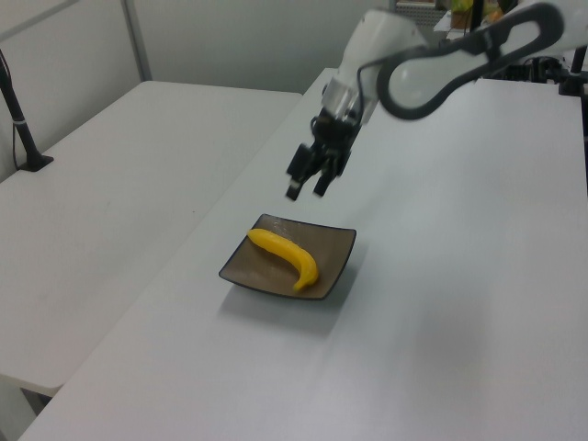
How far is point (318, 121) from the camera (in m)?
0.942
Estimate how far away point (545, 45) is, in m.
0.749
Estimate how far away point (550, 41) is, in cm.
74.9
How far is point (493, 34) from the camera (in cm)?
75.3
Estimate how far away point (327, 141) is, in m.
0.931
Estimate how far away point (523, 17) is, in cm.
74.4
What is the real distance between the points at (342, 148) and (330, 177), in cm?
10.0
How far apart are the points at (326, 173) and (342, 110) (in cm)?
15.9
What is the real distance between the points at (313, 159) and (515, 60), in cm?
34.7
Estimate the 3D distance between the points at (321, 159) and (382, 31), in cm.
22.8
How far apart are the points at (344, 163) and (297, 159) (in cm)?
13.4
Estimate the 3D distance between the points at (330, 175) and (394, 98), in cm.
25.9
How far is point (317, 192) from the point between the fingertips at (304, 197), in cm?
4.3
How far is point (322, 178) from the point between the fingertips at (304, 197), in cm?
5.5
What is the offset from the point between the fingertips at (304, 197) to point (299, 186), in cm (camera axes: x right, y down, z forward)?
-0.9, -1.5, -5.7
